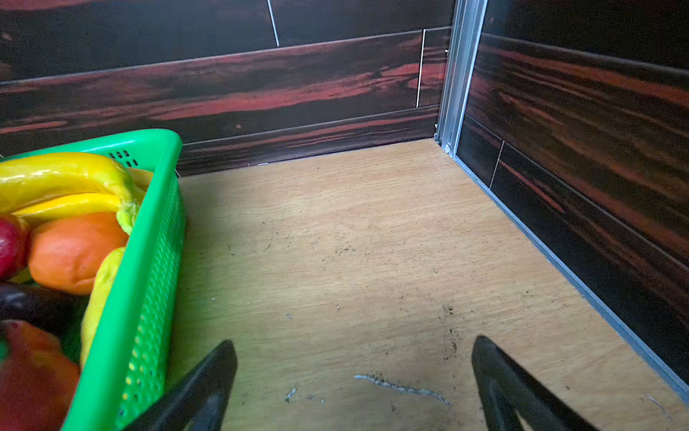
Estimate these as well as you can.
Input: depth of point (472, 129)
Output: roughly 407 mm
Input: What is the distance between point (589, 342) and point (476, 226), measured point to point?
Output: roughly 127 mm
Input: Need depth of point (589, 342) from the camera.
Output: roughly 180 mm
Input: In the actual world, point (387, 354) is how far from point (179, 66)?
Output: roughly 426 mm
